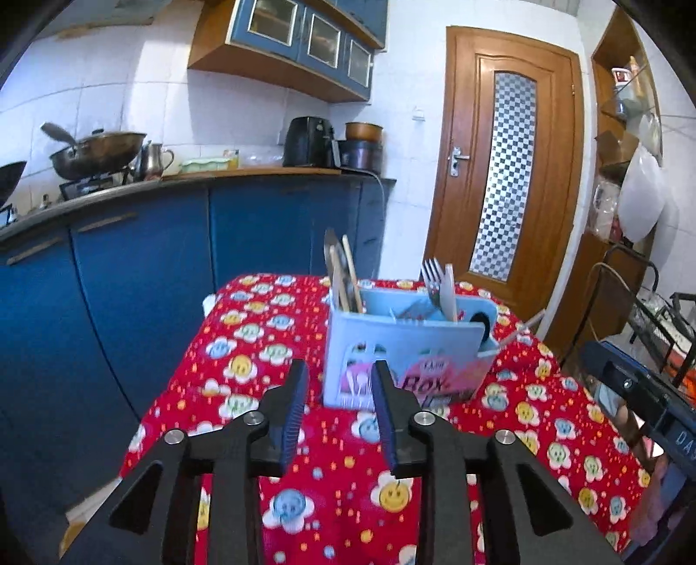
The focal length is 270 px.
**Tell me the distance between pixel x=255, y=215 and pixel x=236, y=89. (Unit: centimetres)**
81.1 centimetres

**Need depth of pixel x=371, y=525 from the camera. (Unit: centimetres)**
15.1 centimetres

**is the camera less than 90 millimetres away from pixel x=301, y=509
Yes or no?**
No

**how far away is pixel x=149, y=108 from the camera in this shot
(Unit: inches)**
25.5 inches

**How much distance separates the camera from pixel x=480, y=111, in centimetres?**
109.6 centimetres

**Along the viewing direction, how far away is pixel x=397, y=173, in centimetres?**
152.1 centimetres

